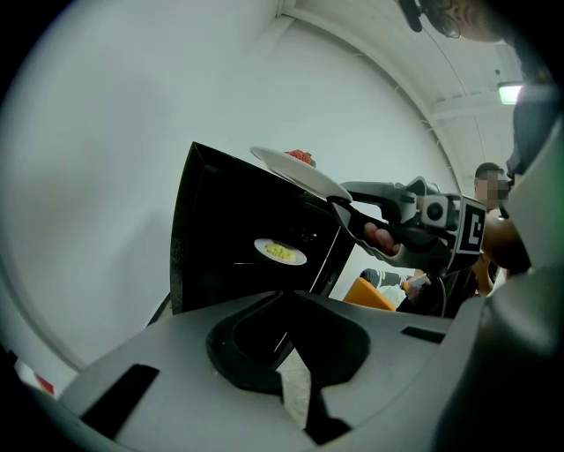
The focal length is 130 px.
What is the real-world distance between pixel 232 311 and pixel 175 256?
0.14 meters

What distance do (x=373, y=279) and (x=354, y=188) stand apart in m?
1.80

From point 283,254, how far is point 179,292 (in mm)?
247

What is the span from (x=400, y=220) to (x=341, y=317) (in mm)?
153

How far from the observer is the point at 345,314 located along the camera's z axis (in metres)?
0.06

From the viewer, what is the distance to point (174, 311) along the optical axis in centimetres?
16.8

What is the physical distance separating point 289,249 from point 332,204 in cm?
26.3

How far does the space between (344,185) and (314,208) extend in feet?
0.44

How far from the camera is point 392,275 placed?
60.34 inches

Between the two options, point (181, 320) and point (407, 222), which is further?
point (407, 222)

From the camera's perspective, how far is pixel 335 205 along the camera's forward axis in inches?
6.07

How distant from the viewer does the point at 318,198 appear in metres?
0.28

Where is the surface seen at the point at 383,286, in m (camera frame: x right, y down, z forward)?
(1.353, 0.826, 1.447)

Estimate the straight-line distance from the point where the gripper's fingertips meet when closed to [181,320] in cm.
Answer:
8.5

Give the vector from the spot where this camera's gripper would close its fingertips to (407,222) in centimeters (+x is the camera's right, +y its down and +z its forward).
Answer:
(15.1, -5.7, 2.4)

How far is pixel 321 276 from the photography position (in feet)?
1.32

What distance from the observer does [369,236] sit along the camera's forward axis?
12.8 centimetres

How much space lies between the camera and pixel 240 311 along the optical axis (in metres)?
0.07

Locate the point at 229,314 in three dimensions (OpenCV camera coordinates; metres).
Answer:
(-0.030, 0.051, 0.064)

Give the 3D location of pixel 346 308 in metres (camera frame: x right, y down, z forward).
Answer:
(0.038, 0.050, 0.067)

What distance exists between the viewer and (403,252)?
108 mm

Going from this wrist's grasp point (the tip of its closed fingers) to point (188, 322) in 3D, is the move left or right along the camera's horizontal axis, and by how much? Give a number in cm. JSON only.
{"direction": "left", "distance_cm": 5.7}
